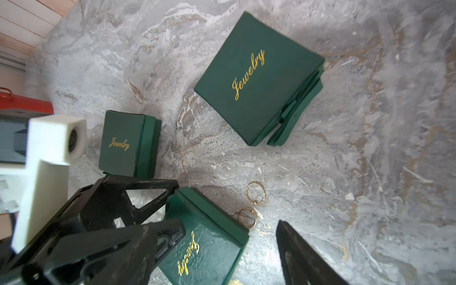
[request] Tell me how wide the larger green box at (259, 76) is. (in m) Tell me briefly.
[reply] Maybe 0.099 m.
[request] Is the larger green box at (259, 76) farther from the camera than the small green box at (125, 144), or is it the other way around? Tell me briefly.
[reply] The small green box.
